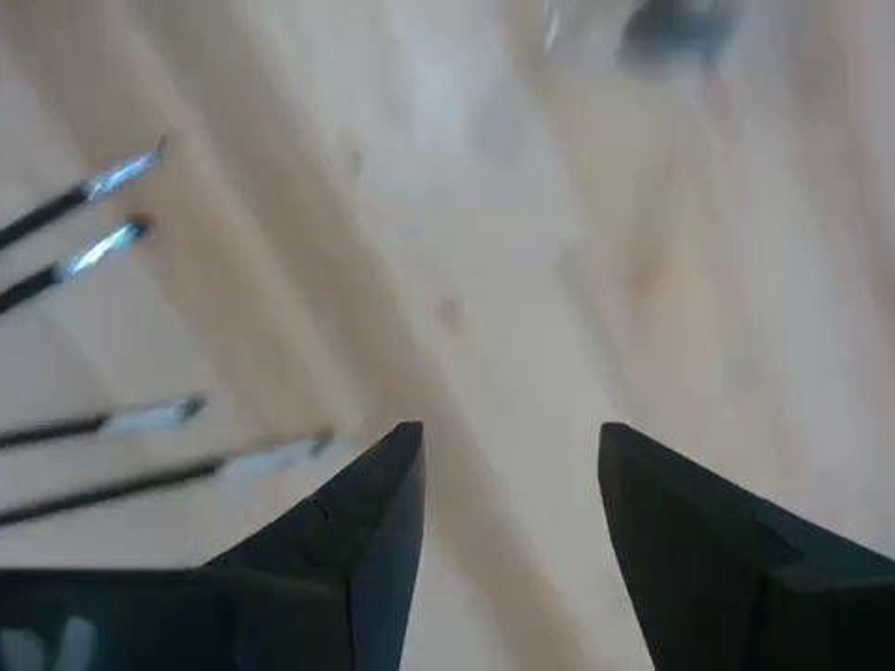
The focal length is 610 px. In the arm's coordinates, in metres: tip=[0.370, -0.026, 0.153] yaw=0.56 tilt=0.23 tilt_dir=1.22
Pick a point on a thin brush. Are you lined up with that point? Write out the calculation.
Thin brush: at (107, 179)
Going straight down, the gripper lands at: (413, 300)
Error right in the image ≈ -0.118 m
Error up in the image ≈ 0.051 m
Image right, in the arm's axes = (cos(yaw), sin(yaw)) = (cos(0.56), sin(0.56)) = (0.847, 0.531)
Image up, in the arm's axes = (-sin(yaw), cos(yaw)) = (-0.531, 0.847)
Move = error right × image right + error up × image up = -0.118 × (0.847, 0.531) + 0.051 × (-0.531, 0.847) = (-0.127, -0.019) m
Target = tip + move = (0.370, -0.026) + (-0.127, -0.019) = (0.243, -0.045) m
Distance to move = √((-0.127)² + (-0.019)²) = 0.128 m
Lined up (within 0.02 m)? 0.128 ≥ 0.02, so no
